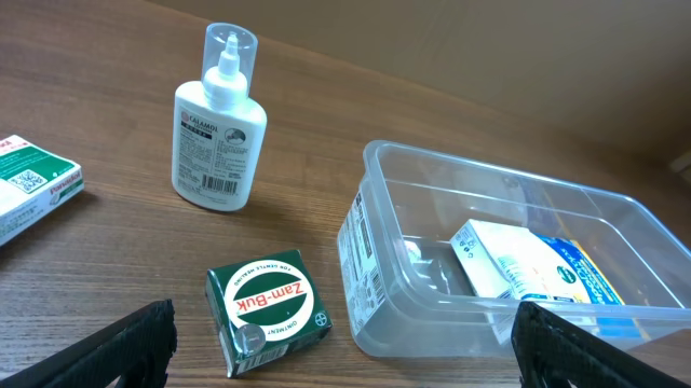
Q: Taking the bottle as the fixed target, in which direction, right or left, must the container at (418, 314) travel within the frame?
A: Left.
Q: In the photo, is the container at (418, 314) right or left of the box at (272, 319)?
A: Right.
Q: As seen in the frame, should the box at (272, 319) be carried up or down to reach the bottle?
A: Up.
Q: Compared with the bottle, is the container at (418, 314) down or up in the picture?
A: Down.
